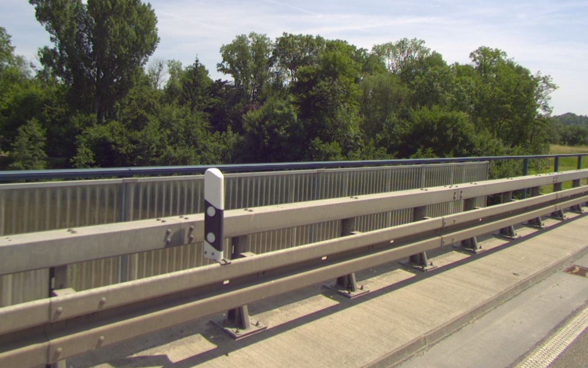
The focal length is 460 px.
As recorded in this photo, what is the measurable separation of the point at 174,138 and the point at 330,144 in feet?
76.4

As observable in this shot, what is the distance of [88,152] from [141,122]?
9.47m

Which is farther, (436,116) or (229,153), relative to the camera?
(229,153)

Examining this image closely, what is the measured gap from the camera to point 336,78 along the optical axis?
199ft

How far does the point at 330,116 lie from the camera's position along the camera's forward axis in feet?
199

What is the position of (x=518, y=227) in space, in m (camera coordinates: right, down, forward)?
(3.52, 0.63, 7.97)

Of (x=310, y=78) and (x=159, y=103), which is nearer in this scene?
(x=310, y=78)

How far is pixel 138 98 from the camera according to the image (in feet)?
232

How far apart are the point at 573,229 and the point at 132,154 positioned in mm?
65578

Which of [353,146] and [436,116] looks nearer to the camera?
[436,116]

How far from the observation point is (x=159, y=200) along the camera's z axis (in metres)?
63.7

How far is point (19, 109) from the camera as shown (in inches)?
2696

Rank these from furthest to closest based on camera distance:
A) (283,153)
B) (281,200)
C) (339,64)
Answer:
(283,153) > (339,64) > (281,200)

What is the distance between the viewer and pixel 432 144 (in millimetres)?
58165

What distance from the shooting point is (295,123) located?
60880 mm

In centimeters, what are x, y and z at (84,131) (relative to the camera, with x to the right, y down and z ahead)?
(-3266, -774, 6821)

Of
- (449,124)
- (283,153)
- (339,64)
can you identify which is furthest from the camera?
(283,153)

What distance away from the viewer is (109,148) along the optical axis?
6629cm

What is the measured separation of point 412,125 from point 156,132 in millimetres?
33794

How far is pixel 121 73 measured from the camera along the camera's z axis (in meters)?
74.9

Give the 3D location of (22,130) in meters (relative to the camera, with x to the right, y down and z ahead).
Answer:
(-44.34, -8.23, 70.03)

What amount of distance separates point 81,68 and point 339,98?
45.1 metres

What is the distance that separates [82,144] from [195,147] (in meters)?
16.5
